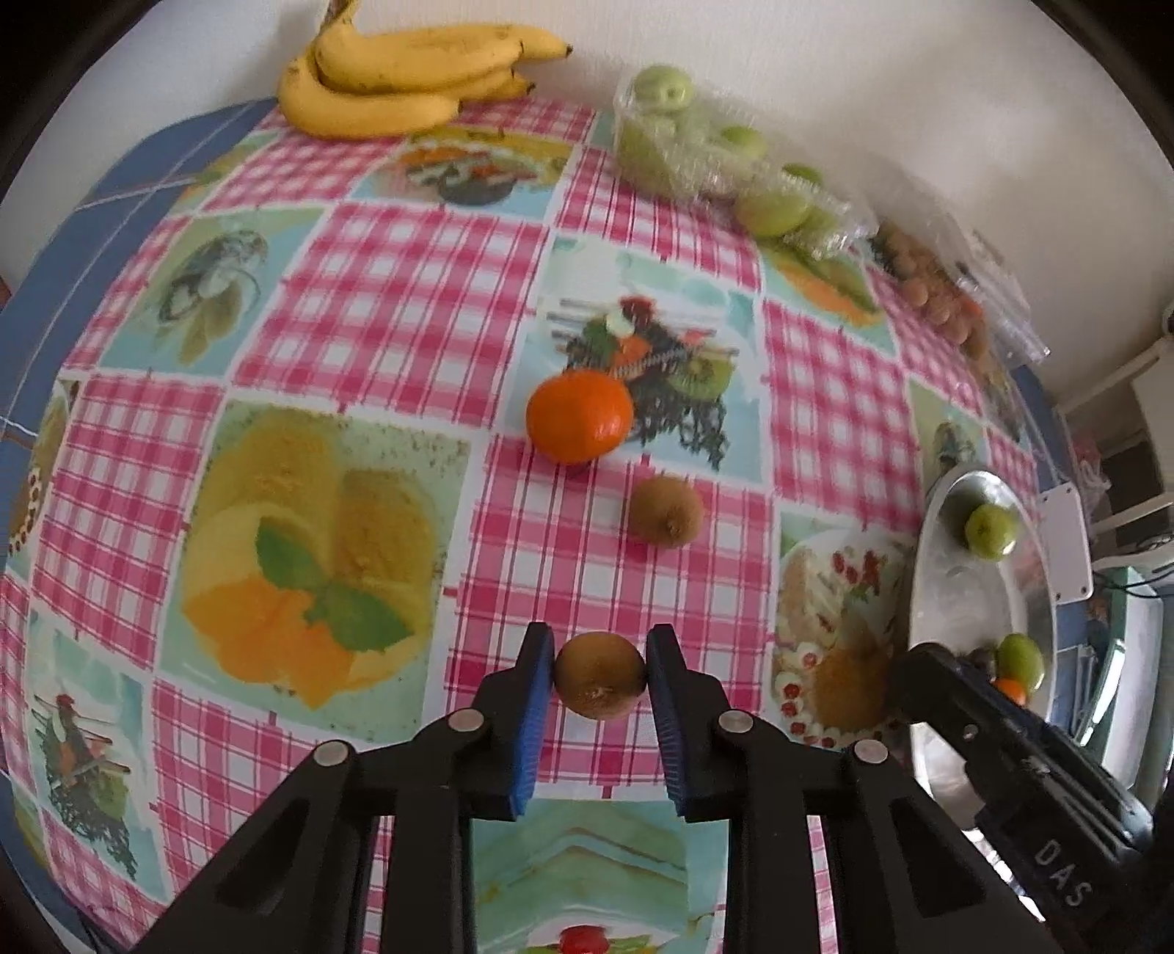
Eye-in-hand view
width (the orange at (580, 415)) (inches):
1.5
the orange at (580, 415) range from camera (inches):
5.7
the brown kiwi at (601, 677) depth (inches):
4.4
